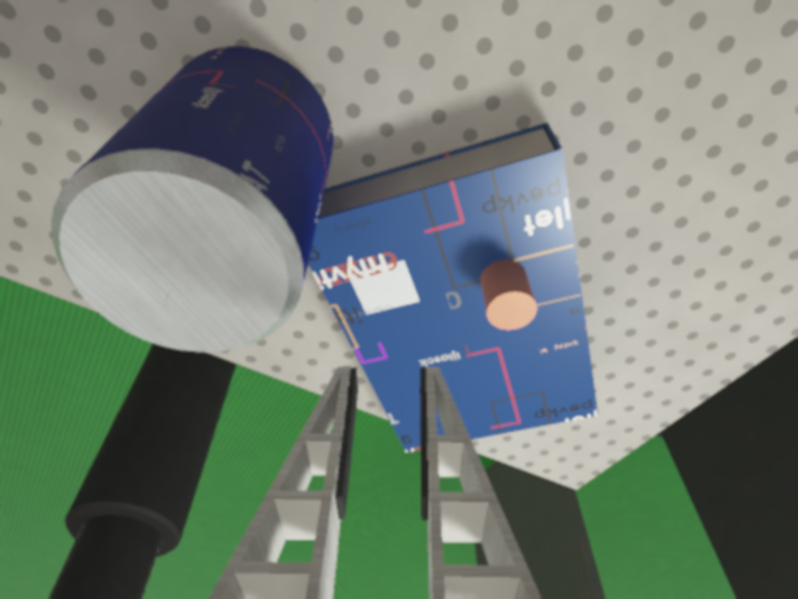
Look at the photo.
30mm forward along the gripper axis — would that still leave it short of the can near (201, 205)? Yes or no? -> no
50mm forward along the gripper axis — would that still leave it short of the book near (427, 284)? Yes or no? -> yes
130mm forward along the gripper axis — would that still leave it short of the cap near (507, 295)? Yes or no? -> no
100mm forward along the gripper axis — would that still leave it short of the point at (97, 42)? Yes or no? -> yes
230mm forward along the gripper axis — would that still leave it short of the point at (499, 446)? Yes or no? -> no
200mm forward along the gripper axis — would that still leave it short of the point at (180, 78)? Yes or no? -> no
